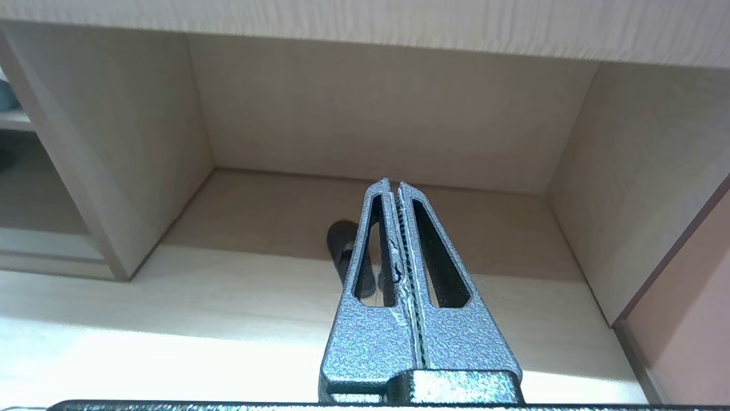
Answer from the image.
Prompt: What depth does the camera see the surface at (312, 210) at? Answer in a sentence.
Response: The camera depth at the surface at (312, 210) is 45.1 inches.

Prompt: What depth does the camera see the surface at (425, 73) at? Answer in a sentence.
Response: The camera depth at the surface at (425, 73) is 41.2 inches.

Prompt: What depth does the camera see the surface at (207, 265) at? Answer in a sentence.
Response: The camera depth at the surface at (207, 265) is 37.8 inches.

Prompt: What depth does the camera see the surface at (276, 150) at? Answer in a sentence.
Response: The camera depth at the surface at (276, 150) is 48.8 inches.

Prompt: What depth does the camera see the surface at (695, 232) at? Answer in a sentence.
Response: The camera depth at the surface at (695, 232) is 26.2 inches.

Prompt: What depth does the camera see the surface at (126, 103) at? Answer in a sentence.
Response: The camera depth at the surface at (126, 103) is 32.5 inches.

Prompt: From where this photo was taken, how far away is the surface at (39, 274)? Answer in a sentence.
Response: The photo places the surface at (39, 274) at a depth of 36.1 inches.

